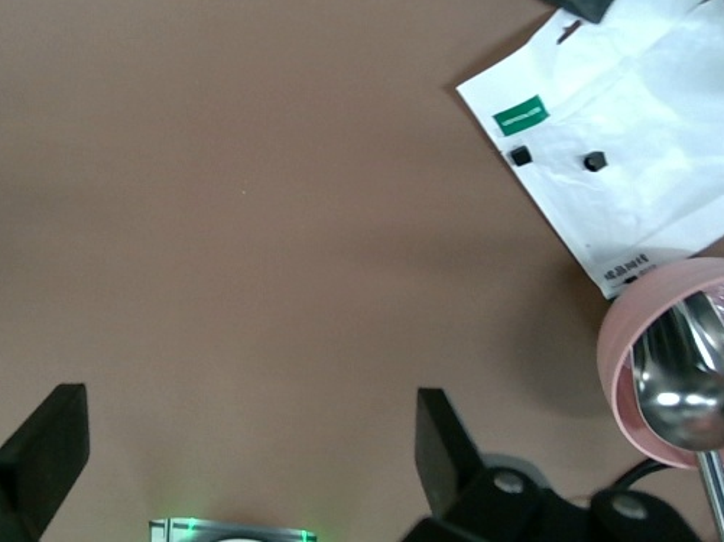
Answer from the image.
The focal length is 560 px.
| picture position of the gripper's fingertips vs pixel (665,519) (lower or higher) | higher |
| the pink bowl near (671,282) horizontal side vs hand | right |
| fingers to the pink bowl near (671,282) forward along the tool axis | 11.4 in |
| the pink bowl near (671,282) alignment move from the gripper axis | right: 12.9 in; down: 1.8 in |
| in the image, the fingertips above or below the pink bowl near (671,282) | below |
